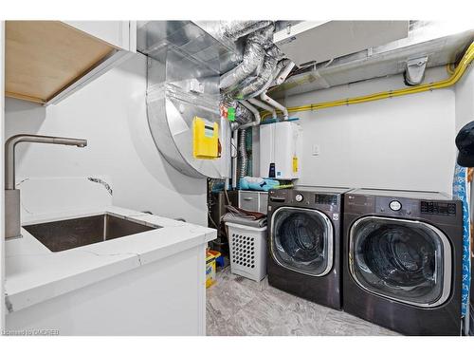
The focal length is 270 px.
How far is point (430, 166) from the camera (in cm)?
202.7
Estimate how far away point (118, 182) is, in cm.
149.8
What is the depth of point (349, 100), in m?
2.334
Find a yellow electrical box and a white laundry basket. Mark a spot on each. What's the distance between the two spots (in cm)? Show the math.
Yellow electrical box: at (205, 139), depth: about 169.1 cm
White laundry basket: at (247, 251), depth: about 205.9 cm
Offset across the image: about 86.1 cm
Depth offset = 205.9 - 169.1 = 36.8 cm
Straight-line distance = sqrt(offset across the image^2 + depth offset^2) = sqrt(86.1^2 + 36.8^2) = 93.6 cm
